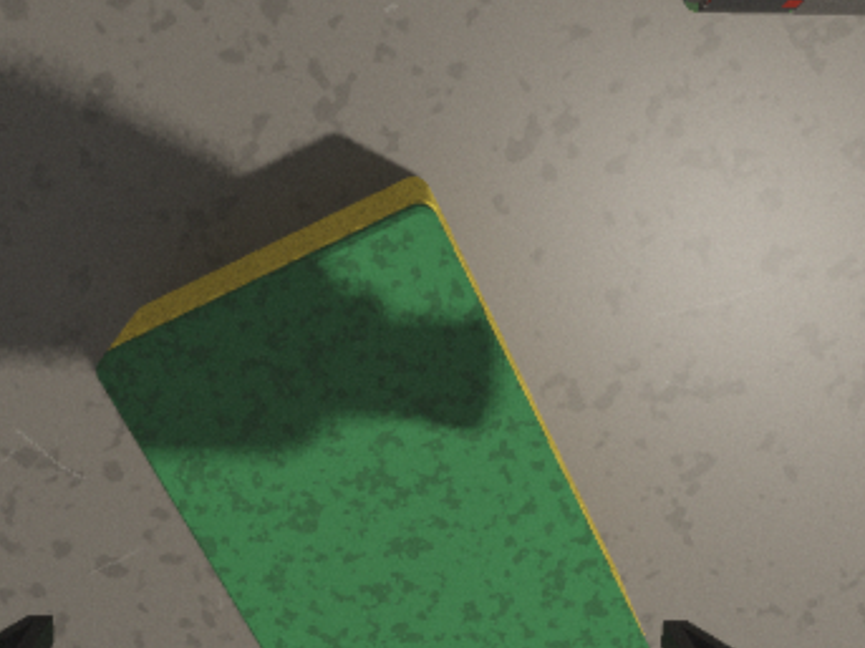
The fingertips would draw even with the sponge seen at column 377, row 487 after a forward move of 51mm.
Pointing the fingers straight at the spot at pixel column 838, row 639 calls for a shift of 121mm right and 66mm down.
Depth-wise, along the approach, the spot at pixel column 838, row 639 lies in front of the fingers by 83mm.
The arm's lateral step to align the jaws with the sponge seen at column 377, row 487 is 3mm right.
